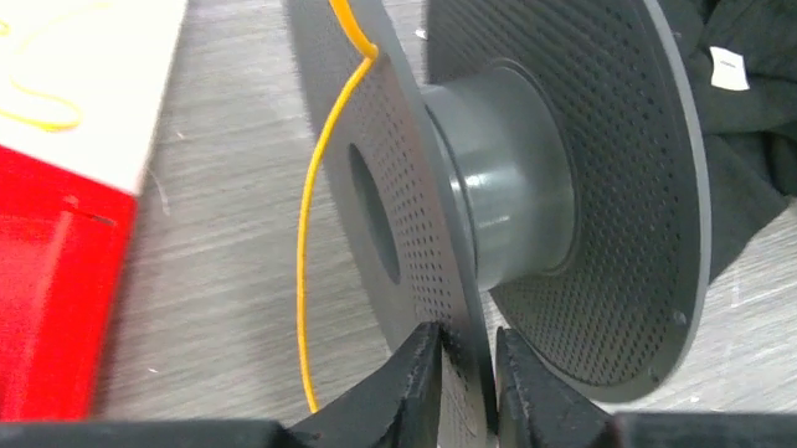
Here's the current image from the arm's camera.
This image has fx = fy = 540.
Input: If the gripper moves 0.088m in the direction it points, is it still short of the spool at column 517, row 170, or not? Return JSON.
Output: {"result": false}
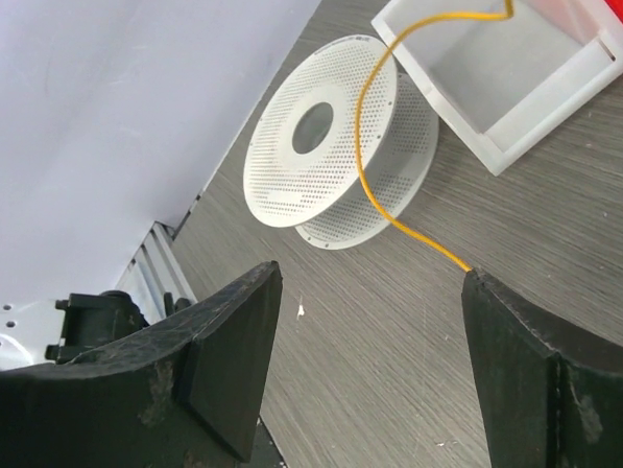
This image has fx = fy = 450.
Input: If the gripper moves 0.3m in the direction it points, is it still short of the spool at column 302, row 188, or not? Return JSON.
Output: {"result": false}
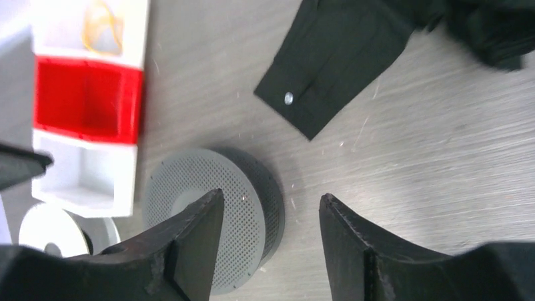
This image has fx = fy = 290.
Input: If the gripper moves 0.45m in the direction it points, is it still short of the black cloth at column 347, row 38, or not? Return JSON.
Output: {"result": false}
